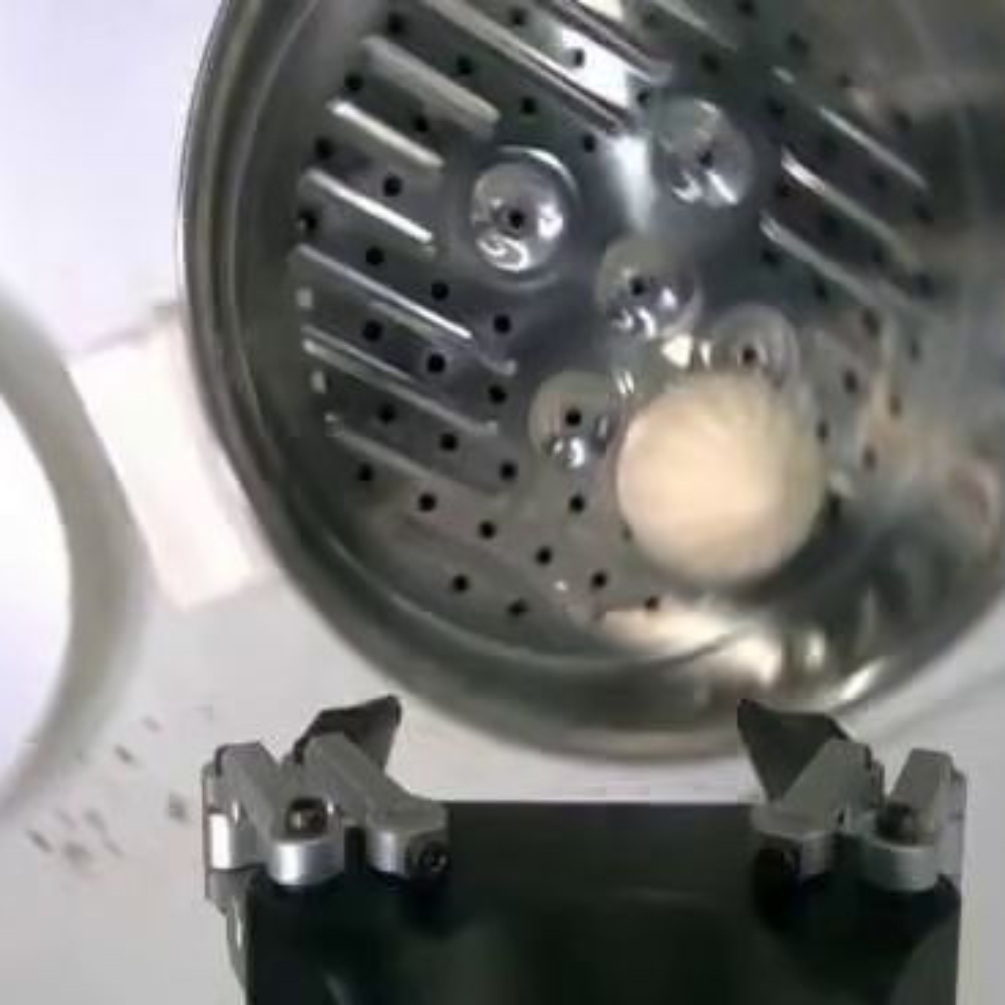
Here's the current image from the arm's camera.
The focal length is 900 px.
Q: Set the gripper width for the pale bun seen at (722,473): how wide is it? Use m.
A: 0.070 m.
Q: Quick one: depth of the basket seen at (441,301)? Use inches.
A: 12.3 in.
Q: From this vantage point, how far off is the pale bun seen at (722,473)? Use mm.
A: 305 mm.
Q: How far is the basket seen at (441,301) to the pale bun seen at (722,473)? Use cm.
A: 11.4 cm.
